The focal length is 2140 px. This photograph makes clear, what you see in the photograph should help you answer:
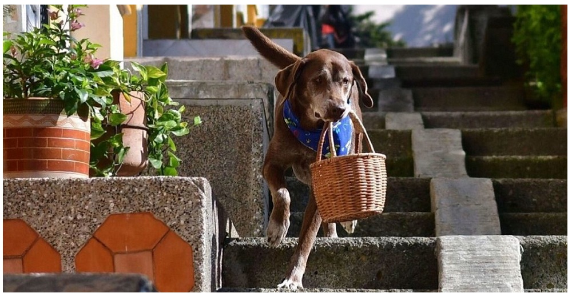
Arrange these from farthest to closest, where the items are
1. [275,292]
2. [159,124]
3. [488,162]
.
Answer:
[488,162] → [159,124] → [275,292]

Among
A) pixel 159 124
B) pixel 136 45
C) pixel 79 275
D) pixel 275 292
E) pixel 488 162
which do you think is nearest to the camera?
pixel 79 275

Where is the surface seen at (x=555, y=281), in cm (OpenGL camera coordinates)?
(105, -52, -834)

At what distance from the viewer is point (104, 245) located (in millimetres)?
7422

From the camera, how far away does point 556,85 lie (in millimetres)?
13711

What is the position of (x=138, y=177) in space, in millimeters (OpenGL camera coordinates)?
(-518, -103, -7504)

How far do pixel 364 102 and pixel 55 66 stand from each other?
1279mm

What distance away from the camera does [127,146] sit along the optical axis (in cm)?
893

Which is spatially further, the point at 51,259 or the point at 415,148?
the point at 415,148

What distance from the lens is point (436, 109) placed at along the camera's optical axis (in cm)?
1523

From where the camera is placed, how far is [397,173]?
1195cm

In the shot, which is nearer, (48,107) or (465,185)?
(48,107)

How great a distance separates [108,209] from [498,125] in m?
6.37

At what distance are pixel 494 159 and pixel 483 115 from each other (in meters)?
2.00

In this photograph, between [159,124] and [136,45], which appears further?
[136,45]

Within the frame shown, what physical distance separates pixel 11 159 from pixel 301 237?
1.14m

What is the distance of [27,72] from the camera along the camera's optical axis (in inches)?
318

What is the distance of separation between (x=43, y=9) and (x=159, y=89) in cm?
118

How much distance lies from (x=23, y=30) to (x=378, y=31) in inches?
887

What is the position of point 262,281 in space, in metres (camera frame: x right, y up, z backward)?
(-0.09, -0.53, -8.50)

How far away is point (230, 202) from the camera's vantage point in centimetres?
1020

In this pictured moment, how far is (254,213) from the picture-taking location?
33.1 ft

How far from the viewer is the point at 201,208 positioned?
7430mm
